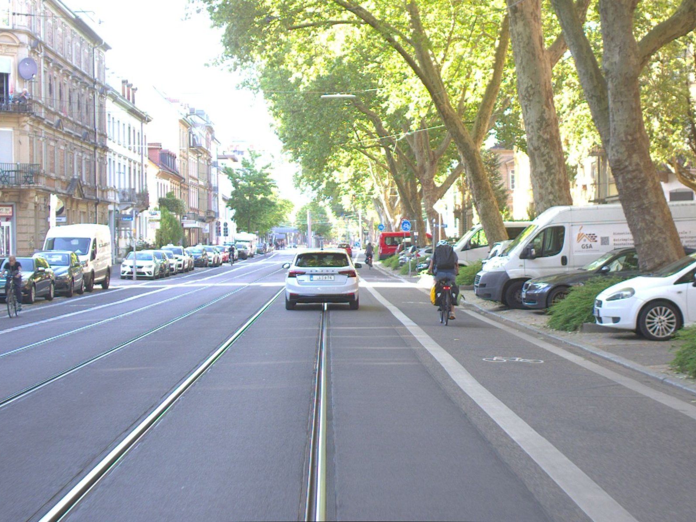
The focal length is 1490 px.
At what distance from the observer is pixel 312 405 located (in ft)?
46.3

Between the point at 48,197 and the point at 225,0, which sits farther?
the point at 48,197

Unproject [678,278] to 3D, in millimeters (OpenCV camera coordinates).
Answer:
(5111, 270, 23031)

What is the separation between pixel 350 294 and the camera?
110 feet

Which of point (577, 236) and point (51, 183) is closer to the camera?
point (577, 236)

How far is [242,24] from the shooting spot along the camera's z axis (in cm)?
4557

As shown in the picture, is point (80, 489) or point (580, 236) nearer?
point (80, 489)

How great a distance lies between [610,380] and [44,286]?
29973 millimetres

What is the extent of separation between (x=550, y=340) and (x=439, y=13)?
36.5 meters

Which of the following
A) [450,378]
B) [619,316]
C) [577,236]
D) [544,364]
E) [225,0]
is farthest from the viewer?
[225,0]

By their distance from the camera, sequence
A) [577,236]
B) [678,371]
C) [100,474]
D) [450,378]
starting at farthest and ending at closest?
[577,236] > [678,371] > [450,378] > [100,474]

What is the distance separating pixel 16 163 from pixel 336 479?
67.4 m

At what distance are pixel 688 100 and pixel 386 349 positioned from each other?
4190 cm

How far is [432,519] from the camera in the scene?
27.3 feet

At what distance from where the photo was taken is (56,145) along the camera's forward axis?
79664mm

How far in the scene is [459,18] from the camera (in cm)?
6005

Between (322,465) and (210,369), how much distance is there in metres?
8.09

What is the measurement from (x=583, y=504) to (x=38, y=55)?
69608 mm

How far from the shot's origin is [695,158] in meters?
70.1

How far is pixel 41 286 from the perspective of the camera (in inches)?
1755

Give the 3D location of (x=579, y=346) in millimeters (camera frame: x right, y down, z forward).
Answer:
(3646, 1336, 23486)

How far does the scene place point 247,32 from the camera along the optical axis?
46145 millimetres

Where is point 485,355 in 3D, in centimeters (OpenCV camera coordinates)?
(192, 131, 2091)
